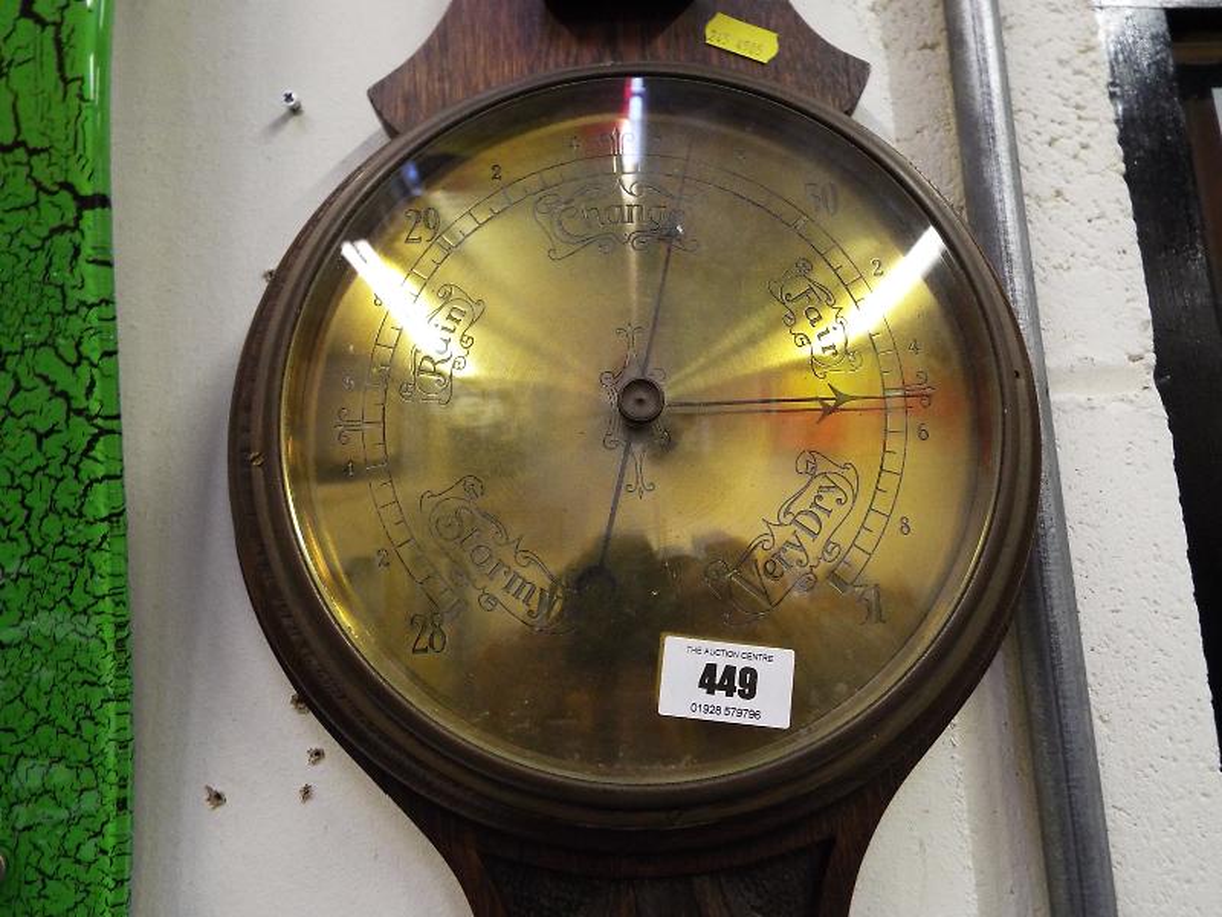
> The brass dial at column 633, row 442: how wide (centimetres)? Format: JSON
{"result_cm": 22}
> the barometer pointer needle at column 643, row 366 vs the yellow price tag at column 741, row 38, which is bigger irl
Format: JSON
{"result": "barometer pointer needle"}
